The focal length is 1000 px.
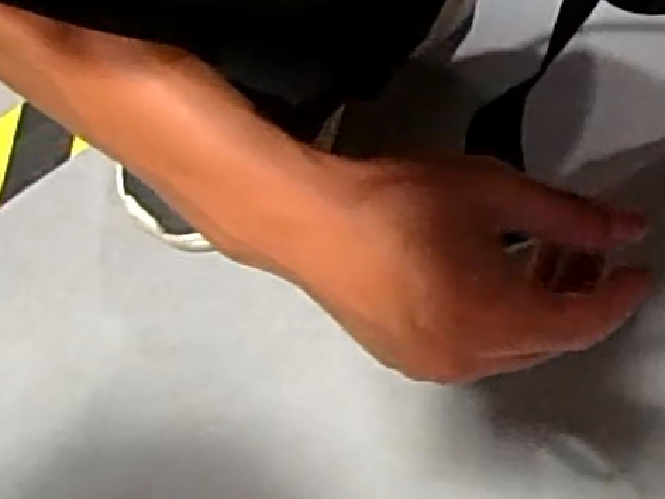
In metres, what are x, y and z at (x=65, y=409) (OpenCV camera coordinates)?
(-0.135, 0.081, 0.503)

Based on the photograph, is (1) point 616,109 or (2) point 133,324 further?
(1) point 616,109

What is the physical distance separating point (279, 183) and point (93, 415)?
0.235 m

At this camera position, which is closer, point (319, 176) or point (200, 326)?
point (319, 176)

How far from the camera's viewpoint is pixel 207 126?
32.1 centimetres

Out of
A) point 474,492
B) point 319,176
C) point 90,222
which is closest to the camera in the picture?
point 319,176

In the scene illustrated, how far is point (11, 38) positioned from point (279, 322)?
243 millimetres

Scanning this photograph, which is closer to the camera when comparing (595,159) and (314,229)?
(314,229)

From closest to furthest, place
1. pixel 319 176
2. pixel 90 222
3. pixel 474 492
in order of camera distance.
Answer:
pixel 319 176 → pixel 474 492 → pixel 90 222

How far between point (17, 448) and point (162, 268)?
117mm

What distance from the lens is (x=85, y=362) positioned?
0.512m

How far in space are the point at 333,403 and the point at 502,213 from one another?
20.4 centimetres

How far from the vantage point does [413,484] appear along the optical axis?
0.486m

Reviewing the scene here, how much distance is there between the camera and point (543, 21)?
61.6 cm

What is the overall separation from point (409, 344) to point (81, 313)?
0.239m

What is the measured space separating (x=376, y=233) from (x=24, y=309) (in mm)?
267

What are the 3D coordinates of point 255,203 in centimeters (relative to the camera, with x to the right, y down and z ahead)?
(-2.5, -1.5, 32.3)

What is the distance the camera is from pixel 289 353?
0.518 meters

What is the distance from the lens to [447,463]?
0.490 m

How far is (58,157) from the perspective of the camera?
55.2cm

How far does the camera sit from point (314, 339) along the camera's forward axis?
51.8cm

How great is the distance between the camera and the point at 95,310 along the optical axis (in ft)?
1.707

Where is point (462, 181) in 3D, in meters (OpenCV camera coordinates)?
(0.042, -0.022, 0.328)
